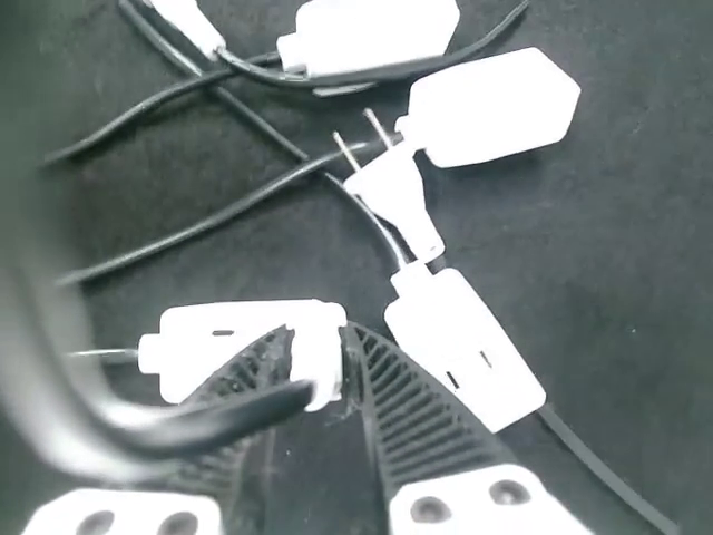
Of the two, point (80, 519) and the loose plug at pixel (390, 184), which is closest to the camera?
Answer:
Point (80, 519).
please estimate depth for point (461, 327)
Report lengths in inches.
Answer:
~6.1 inches.
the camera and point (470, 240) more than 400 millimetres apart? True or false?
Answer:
False.
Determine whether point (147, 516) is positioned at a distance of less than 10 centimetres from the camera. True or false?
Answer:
True.
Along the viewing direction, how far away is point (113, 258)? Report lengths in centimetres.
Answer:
~16.2 centimetres.
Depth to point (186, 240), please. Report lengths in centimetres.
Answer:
~16.6 centimetres.
